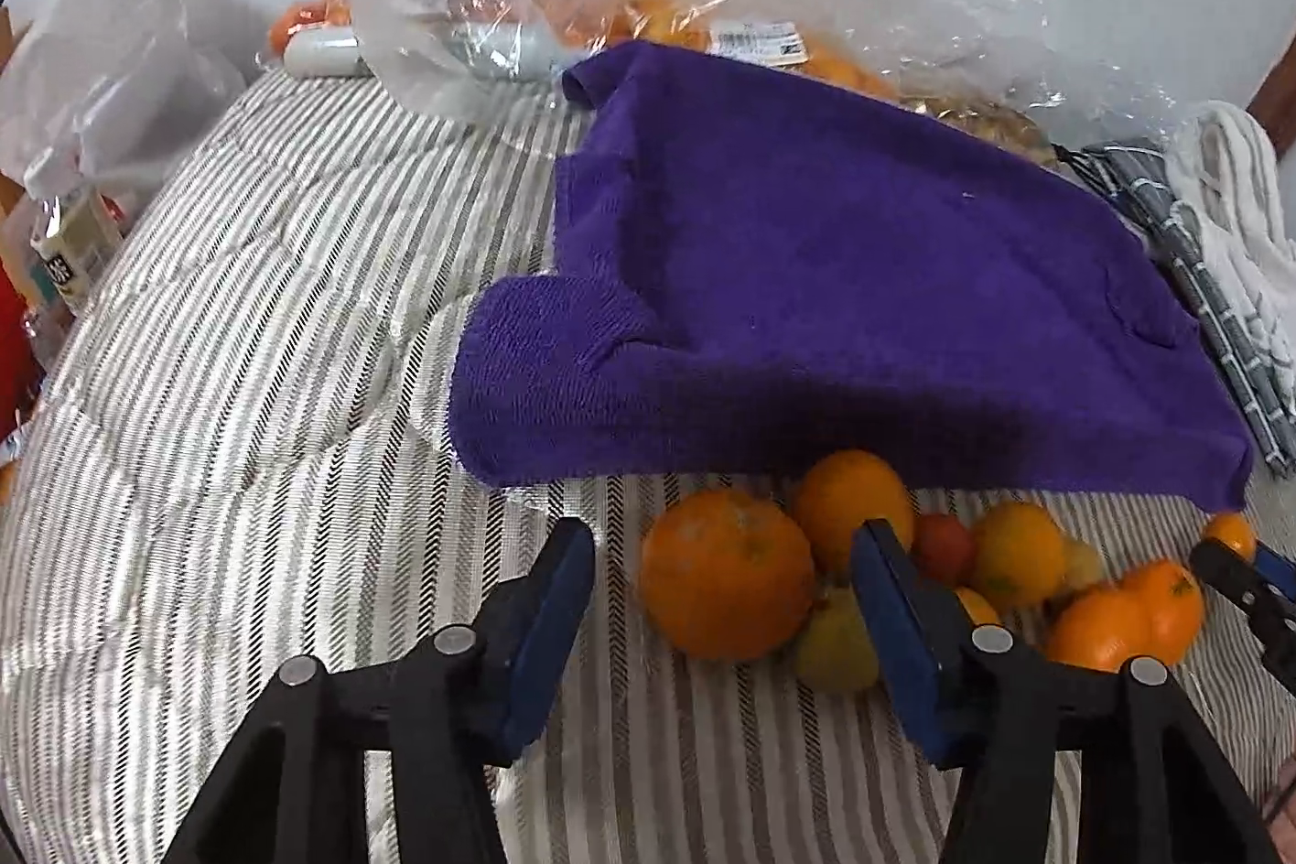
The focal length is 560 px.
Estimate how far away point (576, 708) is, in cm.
11.2
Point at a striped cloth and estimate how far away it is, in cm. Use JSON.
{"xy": [363, 220], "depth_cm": 17.8}
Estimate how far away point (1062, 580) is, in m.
0.141
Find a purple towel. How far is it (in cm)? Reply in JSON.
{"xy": [795, 269], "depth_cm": 21.5}
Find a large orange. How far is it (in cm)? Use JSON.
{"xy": [729, 579], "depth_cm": 11.4}
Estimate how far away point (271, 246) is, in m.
0.160
